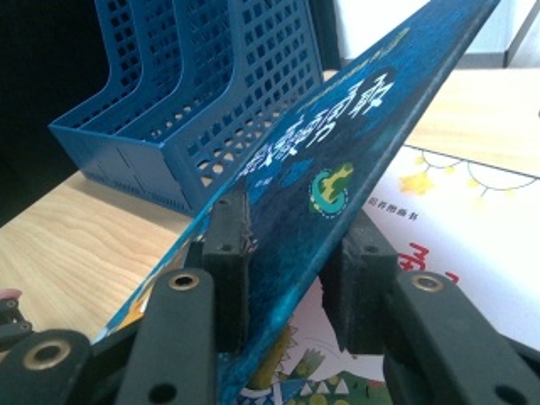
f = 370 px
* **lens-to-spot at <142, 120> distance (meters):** 0.382
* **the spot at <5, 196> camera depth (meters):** 1.032
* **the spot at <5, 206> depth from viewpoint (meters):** 1.037
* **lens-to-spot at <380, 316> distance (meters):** 0.075
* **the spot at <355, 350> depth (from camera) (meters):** 0.078
